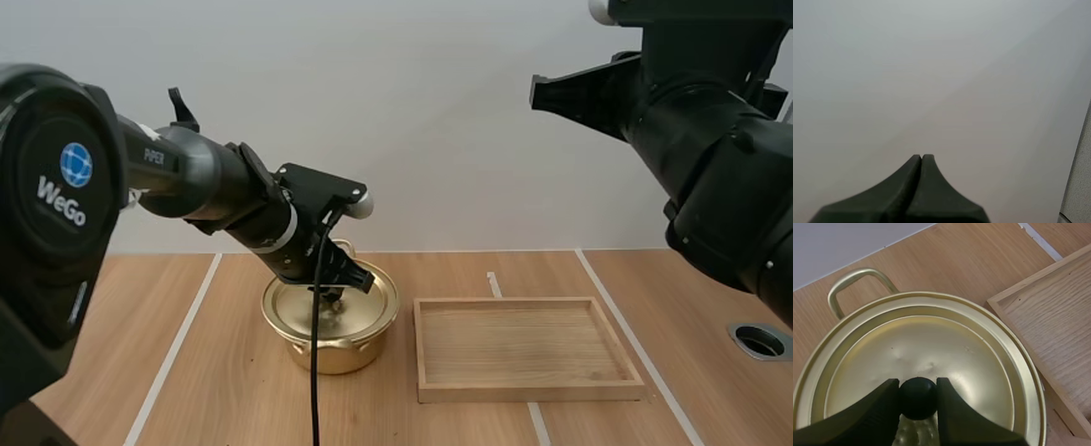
Prompt: please estimate depth for the spot at (952, 336)
I need it in centimetres.
Response: 16 centimetres

Prompt: Give the 3D distance separating the spot at (909, 276) and the pot handle at (851, 277). I need it in centimetres.
Response: 12 centimetres

Prompt: Depth ordering question: the lid at (926, 352) in front of the spot at (909, 276) relative to the camera?
Response: Yep

